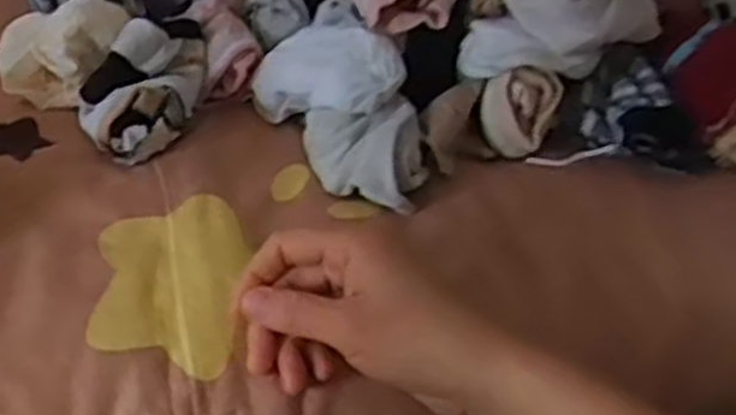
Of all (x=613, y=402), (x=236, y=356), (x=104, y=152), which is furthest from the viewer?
(x=104, y=152)

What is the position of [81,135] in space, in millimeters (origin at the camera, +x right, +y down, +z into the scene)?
(-173, -43, 547)

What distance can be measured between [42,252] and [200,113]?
143 mm

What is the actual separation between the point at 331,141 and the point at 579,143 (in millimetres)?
163

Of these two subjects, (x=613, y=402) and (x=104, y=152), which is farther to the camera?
(x=104, y=152)

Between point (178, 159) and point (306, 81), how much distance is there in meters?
0.090

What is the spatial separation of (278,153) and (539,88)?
6.22 inches

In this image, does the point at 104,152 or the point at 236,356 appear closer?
the point at 236,356

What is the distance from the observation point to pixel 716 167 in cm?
60.3

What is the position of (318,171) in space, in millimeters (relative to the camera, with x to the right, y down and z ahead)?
(-30, -21, 557)

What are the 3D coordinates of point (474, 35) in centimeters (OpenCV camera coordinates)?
(6.1, -10.2, 56.7)

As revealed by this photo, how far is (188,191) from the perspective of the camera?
526mm

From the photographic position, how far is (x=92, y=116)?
545 millimetres

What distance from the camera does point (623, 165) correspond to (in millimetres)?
586

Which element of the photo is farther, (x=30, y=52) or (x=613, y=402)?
(x=30, y=52)

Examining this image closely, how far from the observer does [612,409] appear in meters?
0.409

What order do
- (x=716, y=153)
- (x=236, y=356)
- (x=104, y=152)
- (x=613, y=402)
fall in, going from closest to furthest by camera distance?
1. (x=613, y=402)
2. (x=236, y=356)
3. (x=104, y=152)
4. (x=716, y=153)

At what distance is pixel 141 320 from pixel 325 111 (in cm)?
17.3

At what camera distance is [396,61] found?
55.2 cm

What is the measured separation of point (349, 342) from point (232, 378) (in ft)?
0.219

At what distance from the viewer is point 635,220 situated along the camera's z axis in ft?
1.818

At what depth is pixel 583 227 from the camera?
1.784ft

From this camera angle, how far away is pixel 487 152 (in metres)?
0.596
